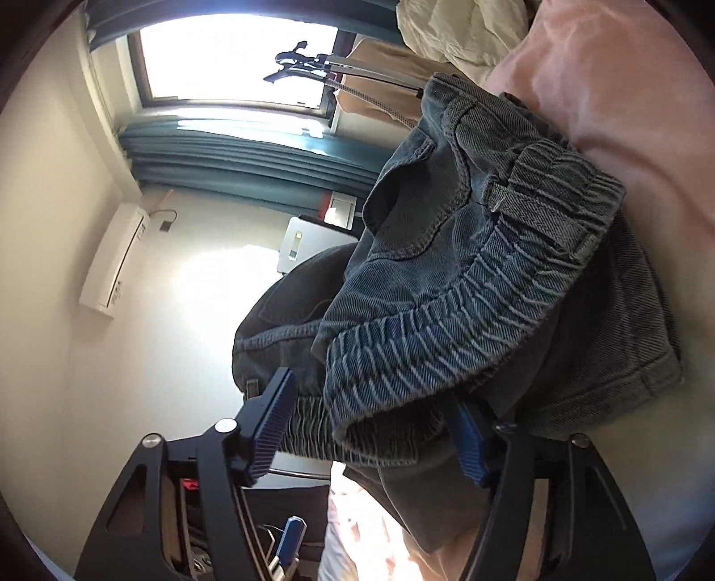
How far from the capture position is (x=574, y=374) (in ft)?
0.31

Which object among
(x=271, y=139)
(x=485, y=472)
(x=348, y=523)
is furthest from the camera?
(x=271, y=139)

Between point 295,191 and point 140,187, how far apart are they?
1.43 meters

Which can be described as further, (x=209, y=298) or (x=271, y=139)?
(x=209, y=298)

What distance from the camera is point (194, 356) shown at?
55.18 inches

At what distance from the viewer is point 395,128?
1.16 m

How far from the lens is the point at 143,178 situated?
1.47 m

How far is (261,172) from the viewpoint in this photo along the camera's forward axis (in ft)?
4.93

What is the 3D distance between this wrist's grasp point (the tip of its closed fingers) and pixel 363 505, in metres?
0.32

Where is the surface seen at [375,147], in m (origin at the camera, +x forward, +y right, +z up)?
(1.354, 0.064, 0.853)

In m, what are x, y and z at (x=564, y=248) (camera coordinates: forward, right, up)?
(0.073, 0.067, 0.018)

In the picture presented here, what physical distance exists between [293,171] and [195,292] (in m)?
0.98

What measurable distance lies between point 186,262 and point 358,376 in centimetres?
189.9

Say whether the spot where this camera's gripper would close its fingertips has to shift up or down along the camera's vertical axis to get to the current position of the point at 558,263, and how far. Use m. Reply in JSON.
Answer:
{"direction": "up", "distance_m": 0.049}

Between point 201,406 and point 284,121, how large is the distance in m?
1.72

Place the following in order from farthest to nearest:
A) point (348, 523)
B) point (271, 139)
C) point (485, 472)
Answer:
1. point (271, 139)
2. point (348, 523)
3. point (485, 472)

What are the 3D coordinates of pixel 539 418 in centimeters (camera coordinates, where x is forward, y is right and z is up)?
(10.9, 8.9, -5.9)

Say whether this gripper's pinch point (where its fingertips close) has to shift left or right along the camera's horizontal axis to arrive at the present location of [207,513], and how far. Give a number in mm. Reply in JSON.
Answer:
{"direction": "left", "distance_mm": 36}

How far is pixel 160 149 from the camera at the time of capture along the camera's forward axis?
1233mm

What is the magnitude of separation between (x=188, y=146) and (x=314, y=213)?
1.02 m

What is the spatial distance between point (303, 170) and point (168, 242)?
1.08 m

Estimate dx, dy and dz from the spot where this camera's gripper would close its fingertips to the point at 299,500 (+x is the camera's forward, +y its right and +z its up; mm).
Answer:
(1054, -353, -1051)

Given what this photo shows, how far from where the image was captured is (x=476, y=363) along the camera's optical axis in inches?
3.52

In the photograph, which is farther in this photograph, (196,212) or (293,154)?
(196,212)

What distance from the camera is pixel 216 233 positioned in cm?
166.9

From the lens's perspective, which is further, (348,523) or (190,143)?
(190,143)

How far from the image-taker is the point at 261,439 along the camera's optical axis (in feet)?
0.24
